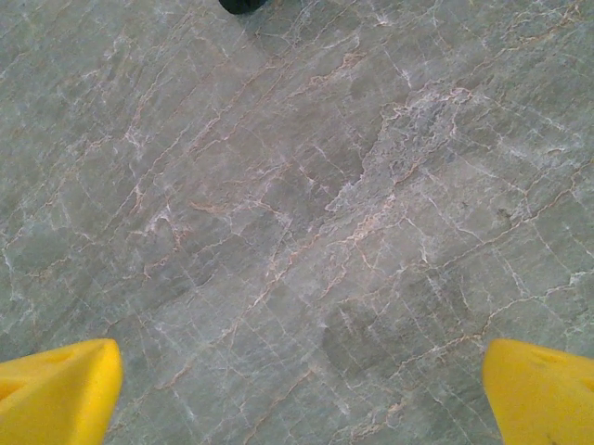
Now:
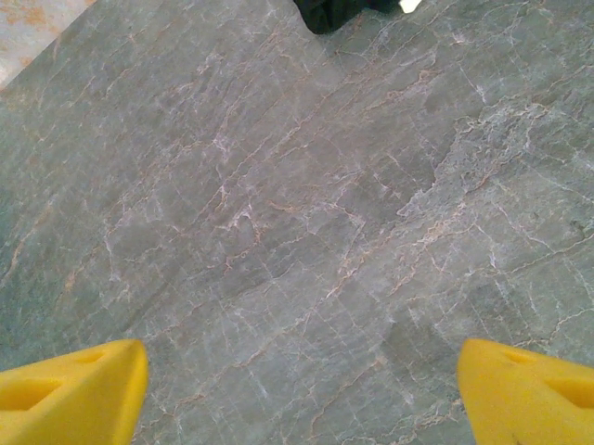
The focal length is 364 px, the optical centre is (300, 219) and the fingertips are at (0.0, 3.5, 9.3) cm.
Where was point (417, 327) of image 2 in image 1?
[350, 331]
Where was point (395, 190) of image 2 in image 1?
[322, 184]
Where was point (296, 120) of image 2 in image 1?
[215, 110]
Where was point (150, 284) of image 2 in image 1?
[59, 301]
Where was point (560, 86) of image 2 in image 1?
[482, 70]
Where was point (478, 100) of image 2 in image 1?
[404, 85]
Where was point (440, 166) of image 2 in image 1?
[368, 156]
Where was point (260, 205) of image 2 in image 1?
[179, 205]
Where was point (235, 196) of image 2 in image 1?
[151, 196]
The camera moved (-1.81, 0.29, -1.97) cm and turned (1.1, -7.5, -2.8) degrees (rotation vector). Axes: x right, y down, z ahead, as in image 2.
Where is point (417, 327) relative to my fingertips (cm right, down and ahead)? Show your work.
Same point in image 1: (350, 331)
Lens distortion: small
With the camera's turn undone = (350, 331) rotated by (-1.1, 7.5, 2.8) degrees = (394, 345)
Shift in x = 394 − 417 = -23 px
Pixels from centre = 394 − 300 = 94 px
Depth = (focal length × move right − pixels from centre × move ahead) / shift = (364 × (-1.81) − 94 × (-1.97)) / (-23) = (-658.84 − (-185.18)) / (-23) = -473.66 / (-23) = 20.6 cm
Right of the camera = (x − centre x) × depth / focal length = (417 − 300) × 20.6 / 364 = 6.6 cm
Down from the camera = (y − centre y) × depth / focal length = (327 − 219) × 20.6 / 364 = 6.1 cm
Offset = (right, down, depth) − fingertips = (6.6, 6.1, 20.6) − (0.0, 3.5, 9.3) = (6.6, 2.6, 11.3) cm
Between the fingers? no
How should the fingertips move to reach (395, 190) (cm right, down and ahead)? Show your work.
Same point in image 1: (322, 184)
Lens distortion: small
With the camera's turn undone = (322, 184) rotated by (-1.1, 7.5, 2.8) degrees = (372, 193)
Shift in x = 372 − 395 = -23 px
Pixels from centre = 372 − 300 = 72 px
Depth = (focal length × move right − pixels from centre × move ahead) / shift = (364 × (-1.81) − 72 × (-1.97)) / (-23) = (-658.84 − (-141.84)) / (-23) = -517 / (-23) = 22.5 cm
Right of the camera = (x − centre x) × depth / focal length = (395 − 300) × 22.5 / 364 = 5.9 cm
Down from the camera = (y − centre y) × depth / focal length = (190 − 219) × 22.5 / 364 = -1.8 cm
Offset = (right, down, depth) − fingertips = (5.9, -1.8, 22.5) − (0.0, 3.5, 9.3) = (5.9, -5.3, 13.2) cm
Between the fingers? no
